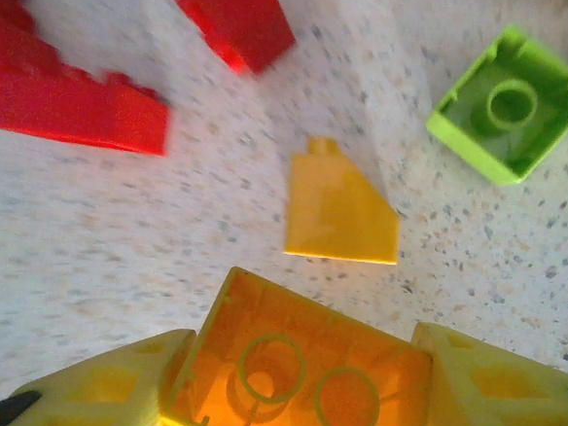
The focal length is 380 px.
how far away is the yellow-orange sloped brick seen at (337, 211) from the camera in this shot
No need to be exact.
Answer: Roughly 10 cm
how far away is the green brick seen at (509, 103) from the camera in this shot
No need to be exact.
Answer: Roughly 11 cm
how far away is the spot at (0, 235) from the camera in this shot
No need to be exact.
Answer: Roughly 17 cm
how far away is the spot at (23, 310) from the camera in this shot
No need to be exact.
Answer: Roughly 16 cm
how far away is the spot at (221, 276) from the camera in this shot
No need to be exact.
Answer: Roughly 15 cm
how far away is the spot at (486, 390) from the camera in this shot
No need to be exact.
Answer: Roughly 7 cm
Between the spot at (270, 195) and the spot at (334, 243), which is at greater depth?
Answer: The spot at (270, 195)
Does the spot at (67, 16) fall at a range of less than 33 cm from the camera?
Answer: Yes
